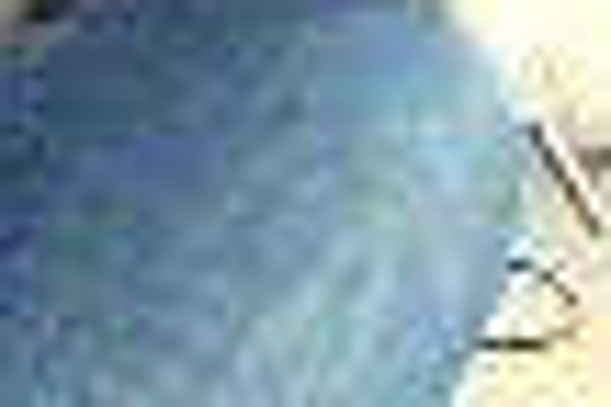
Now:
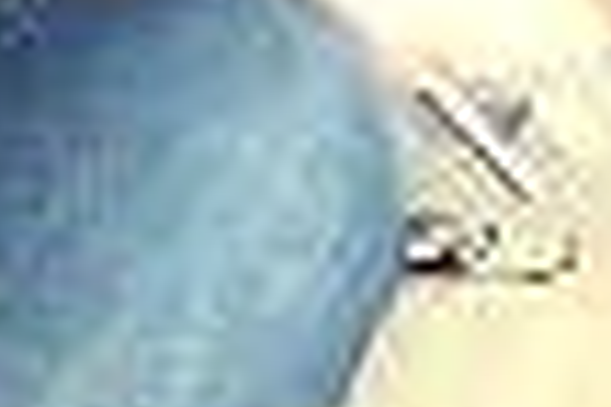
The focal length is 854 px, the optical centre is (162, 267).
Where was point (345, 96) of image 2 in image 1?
[495, 108]
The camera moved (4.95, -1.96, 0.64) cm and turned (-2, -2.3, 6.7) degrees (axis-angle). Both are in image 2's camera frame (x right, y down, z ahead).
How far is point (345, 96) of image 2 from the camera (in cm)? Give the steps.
In image 1: (495, 108)
Lens distortion: too large to triangulate
Depth ≈ 22.2 cm
